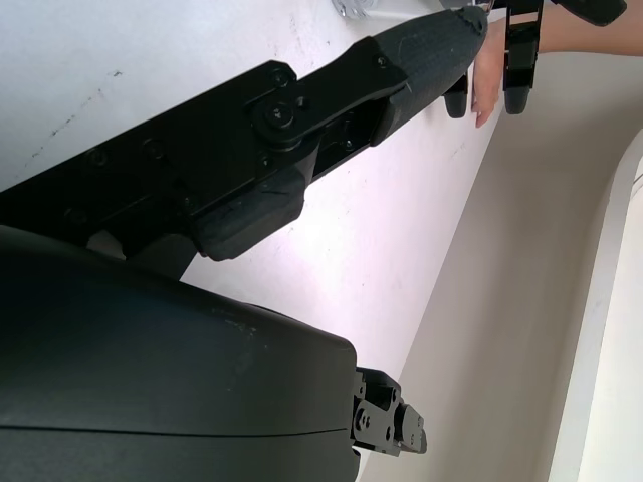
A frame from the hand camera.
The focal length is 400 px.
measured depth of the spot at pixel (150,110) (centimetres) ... 15.2
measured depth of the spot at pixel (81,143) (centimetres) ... 13.5
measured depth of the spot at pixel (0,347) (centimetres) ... 4.4
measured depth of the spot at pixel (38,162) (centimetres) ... 12.5
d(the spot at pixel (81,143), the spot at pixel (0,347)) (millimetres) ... 113
